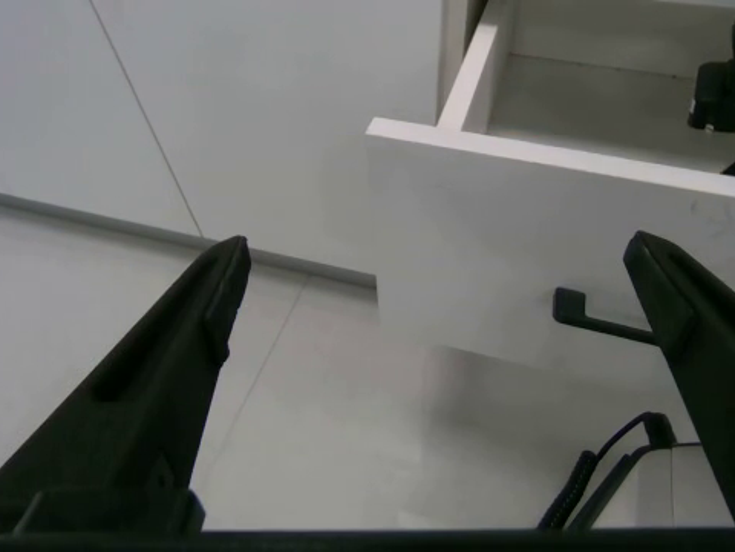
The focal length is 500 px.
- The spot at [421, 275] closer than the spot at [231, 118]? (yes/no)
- yes
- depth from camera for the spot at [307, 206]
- approx. 70.1 cm
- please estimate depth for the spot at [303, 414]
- approx. 74.1 cm
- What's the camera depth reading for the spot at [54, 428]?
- approx. 7.6 cm
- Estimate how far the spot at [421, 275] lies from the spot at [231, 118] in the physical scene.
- approx. 38.1 cm
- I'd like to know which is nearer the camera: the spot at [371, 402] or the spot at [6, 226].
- the spot at [371, 402]
